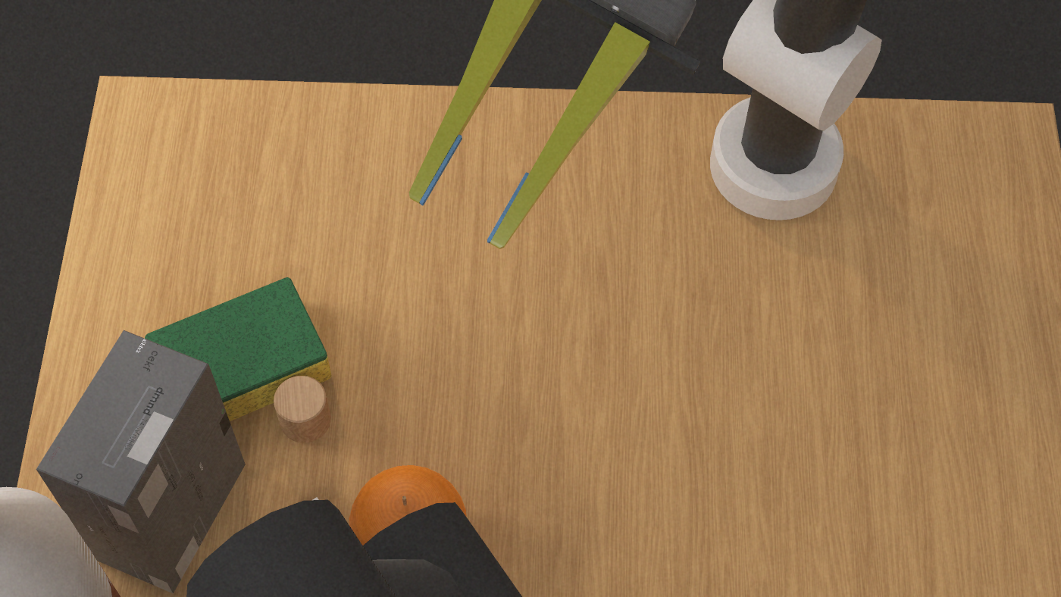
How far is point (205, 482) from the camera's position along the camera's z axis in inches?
41.08

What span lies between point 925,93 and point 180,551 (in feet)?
4.470

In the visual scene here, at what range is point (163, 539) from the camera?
3.301 ft

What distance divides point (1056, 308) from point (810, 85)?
268 millimetres

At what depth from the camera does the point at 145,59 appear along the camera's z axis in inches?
83.21

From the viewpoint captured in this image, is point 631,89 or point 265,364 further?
point 631,89

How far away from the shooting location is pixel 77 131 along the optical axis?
2.056m

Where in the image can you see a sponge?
(251, 345)

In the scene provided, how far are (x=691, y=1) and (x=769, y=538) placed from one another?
0.445 metres

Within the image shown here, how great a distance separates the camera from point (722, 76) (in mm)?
2108

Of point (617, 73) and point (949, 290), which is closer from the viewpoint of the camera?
point (617, 73)

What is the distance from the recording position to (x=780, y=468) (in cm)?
110.9

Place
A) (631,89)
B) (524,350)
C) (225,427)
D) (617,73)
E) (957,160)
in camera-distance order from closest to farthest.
(617,73) < (225,427) < (524,350) < (957,160) < (631,89)

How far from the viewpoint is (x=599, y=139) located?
48.99 inches

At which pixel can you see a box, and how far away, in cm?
(145,461), 94.0 cm

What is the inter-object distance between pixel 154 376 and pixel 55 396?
19.7 cm

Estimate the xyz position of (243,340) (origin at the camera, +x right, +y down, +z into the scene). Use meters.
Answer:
(-0.200, 0.029, 1.113)

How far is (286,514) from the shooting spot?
29.75 inches

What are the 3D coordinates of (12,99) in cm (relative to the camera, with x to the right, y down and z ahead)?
(-67.4, -25.9, 208.0)
